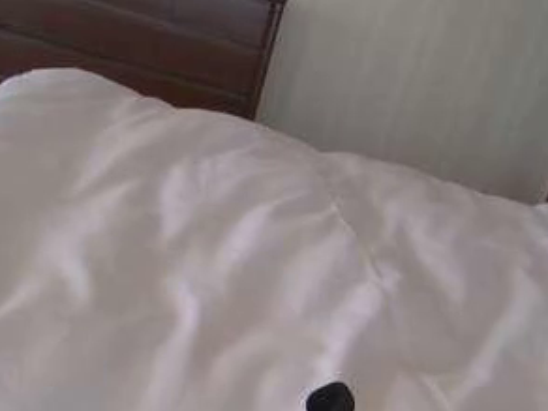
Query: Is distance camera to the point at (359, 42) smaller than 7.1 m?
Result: Yes.
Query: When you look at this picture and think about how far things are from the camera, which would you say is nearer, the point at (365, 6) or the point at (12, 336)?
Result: The point at (12, 336) is closest.
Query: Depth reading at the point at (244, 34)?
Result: The point at (244, 34) sits about 2.79 m away.
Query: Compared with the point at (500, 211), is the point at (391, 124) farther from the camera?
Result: Yes.
